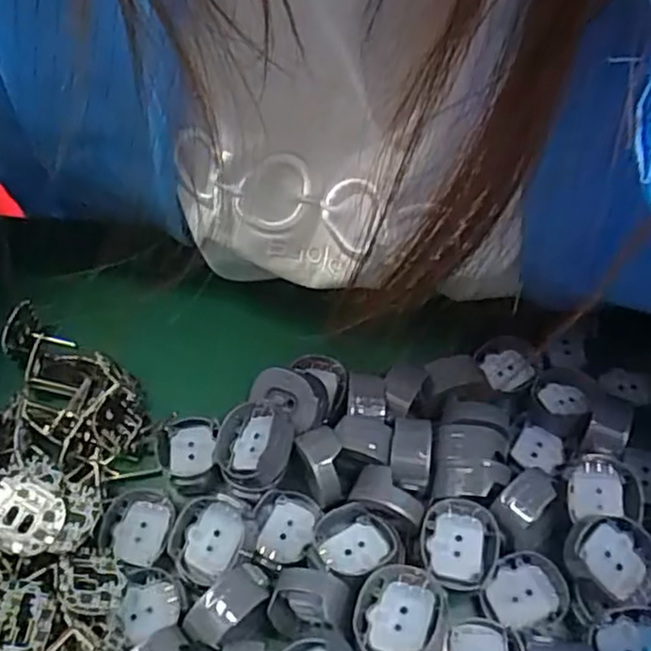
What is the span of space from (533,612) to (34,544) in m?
0.164

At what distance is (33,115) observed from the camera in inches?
9.17

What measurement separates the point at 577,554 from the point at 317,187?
5.91 inches

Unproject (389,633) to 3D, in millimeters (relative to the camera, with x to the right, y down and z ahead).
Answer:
(19, 90, 195)

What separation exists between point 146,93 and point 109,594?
0.160 metres

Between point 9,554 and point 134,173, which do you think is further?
point 134,173

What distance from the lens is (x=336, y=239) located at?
9.49 inches

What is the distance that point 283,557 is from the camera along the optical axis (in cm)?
23.3

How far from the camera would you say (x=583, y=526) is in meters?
0.221

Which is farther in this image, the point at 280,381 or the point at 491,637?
the point at 280,381

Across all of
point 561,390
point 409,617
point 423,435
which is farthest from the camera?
point 561,390

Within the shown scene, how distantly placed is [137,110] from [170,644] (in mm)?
169

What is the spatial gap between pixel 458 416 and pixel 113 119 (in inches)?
6.38

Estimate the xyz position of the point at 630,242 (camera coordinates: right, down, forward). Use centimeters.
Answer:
(9.2, -2.5, 20.1)

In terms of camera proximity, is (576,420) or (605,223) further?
(576,420)

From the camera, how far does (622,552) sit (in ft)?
0.719

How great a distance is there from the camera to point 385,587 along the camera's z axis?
0.205 meters

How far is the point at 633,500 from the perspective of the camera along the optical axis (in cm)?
23.1

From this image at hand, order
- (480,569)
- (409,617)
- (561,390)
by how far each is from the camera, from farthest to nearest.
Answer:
1. (561,390)
2. (480,569)
3. (409,617)

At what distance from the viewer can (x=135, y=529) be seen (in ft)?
0.776

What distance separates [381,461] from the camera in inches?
9.32

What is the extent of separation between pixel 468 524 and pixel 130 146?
17.7cm

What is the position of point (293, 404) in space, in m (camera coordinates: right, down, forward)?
(-0.012, 0.030, 0.253)
